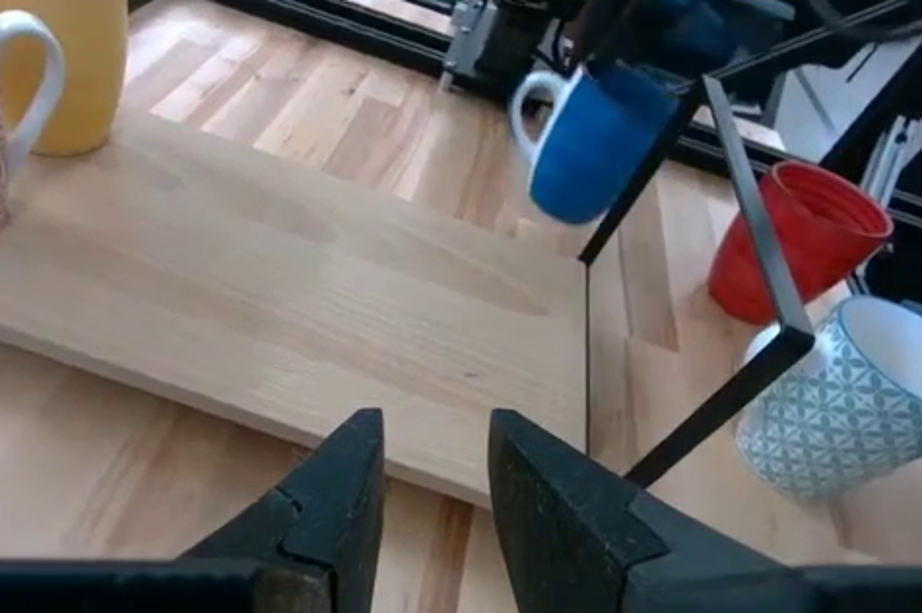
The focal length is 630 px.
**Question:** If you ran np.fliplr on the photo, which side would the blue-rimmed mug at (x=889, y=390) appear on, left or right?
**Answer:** left

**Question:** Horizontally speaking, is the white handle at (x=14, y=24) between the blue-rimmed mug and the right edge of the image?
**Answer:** no

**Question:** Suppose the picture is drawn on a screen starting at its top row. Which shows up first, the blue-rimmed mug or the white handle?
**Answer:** the white handle

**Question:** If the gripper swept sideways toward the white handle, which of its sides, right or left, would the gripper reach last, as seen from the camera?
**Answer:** left

